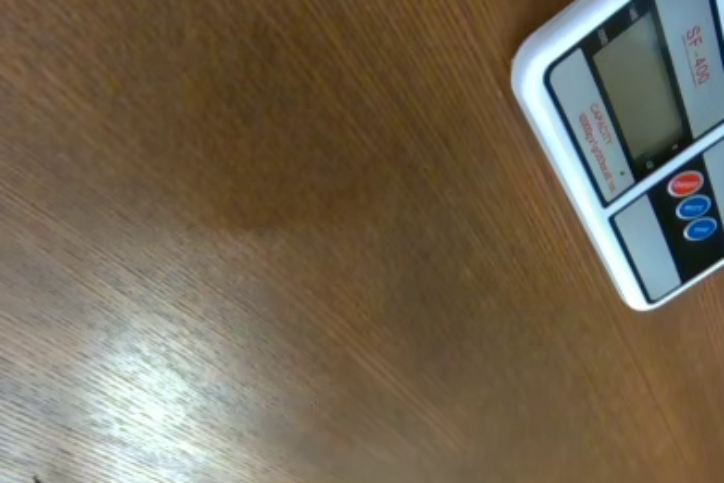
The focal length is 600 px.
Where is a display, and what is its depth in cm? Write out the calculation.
Pixel: (630, 61)
Opposite edges: (610, 99), (669, 77)
Size in pixels = √((669 - 610)² + (99 - 77)²) = 63 px
Real size ≈ 2.1 cm
Depth = focal length × real size / size in pixels = 600 × 2.1 / 63 = 20.0 cm
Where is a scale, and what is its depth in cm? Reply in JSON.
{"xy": [674, 80], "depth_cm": 20.1}
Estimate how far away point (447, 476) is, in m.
0.33
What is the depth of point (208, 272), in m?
0.20
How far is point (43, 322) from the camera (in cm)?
19.0
